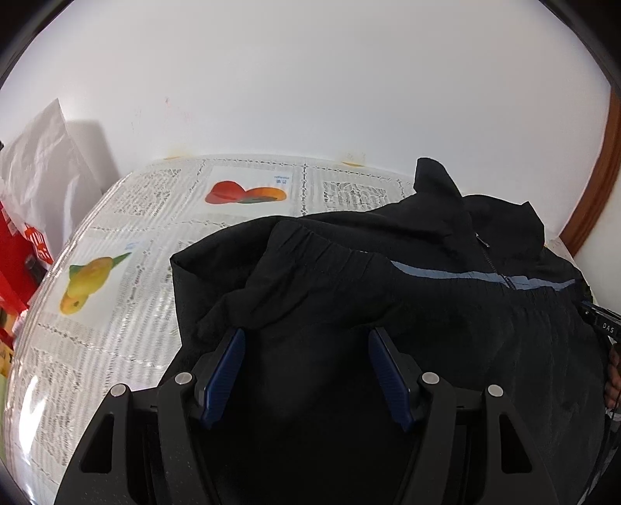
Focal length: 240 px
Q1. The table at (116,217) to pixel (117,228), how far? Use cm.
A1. 2.4 centimeters

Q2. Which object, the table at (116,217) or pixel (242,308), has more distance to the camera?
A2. the table at (116,217)

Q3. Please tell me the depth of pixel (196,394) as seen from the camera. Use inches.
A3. 2.6 inches

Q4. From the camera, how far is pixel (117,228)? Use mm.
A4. 179 millimeters

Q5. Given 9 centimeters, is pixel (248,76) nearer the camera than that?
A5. no

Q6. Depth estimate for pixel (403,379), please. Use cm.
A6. 7.3 centimeters

